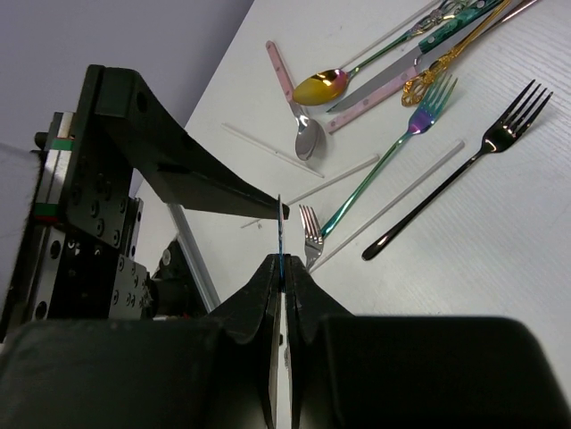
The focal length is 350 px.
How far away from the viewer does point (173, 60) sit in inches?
23.32

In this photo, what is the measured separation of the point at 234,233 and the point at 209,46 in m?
0.329

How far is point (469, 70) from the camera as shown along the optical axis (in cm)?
31.2

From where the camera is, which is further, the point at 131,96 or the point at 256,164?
the point at 256,164

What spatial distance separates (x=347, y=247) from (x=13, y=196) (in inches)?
12.66

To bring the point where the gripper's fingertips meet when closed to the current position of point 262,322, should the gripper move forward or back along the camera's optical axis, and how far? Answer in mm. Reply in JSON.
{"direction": "back", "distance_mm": 73}

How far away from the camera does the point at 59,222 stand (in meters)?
0.115

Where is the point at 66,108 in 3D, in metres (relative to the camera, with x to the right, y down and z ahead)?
(-0.352, -0.170, 0.568)

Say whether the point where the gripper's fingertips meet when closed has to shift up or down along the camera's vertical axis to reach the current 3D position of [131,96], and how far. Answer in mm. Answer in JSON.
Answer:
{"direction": "up", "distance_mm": 63}

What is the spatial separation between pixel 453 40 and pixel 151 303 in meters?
0.499

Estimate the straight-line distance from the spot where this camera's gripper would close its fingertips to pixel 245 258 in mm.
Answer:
365

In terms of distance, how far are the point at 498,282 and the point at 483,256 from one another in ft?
0.078

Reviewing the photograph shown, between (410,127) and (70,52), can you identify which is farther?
(70,52)

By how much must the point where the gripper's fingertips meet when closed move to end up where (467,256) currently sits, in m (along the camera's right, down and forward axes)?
(0.159, 0.017, 0.152)

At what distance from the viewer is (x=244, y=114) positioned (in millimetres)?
537

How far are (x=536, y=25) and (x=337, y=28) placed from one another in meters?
0.211

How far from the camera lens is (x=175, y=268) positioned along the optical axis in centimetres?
61.4

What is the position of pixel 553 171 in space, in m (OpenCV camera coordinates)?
(0.206, -0.032, 0.264)

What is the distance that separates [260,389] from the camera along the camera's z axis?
0.187 feet

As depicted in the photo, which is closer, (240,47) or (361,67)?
(361,67)

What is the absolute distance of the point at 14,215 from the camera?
0.109 meters

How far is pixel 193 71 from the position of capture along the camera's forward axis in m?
0.622

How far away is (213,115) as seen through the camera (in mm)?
596

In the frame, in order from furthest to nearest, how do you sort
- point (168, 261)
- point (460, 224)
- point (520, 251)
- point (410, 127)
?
point (168, 261)
point (410, 127)
point (460, 224)
point (520, 251)

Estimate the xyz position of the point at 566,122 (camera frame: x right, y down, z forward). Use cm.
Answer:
(21.3, -6.7, 26.0)

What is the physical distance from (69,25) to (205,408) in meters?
0.614

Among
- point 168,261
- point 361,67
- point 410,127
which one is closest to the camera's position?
point 410,127
